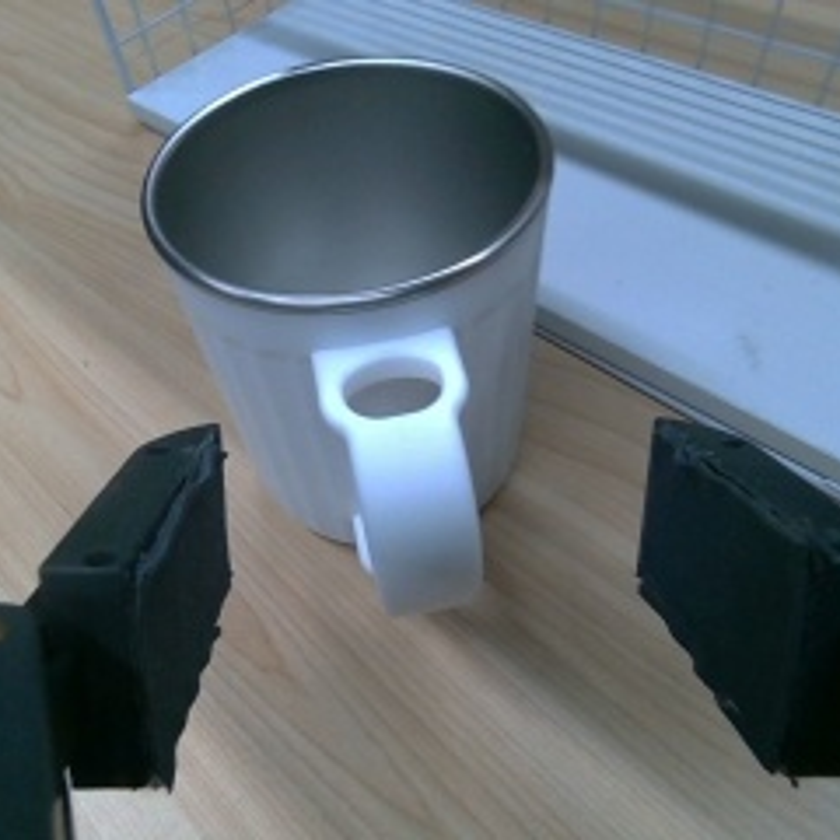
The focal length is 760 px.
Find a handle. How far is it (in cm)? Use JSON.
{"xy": [407, 460], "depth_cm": 12.7}
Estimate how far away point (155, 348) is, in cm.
27.6
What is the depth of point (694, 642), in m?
0.089
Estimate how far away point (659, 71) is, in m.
0.323
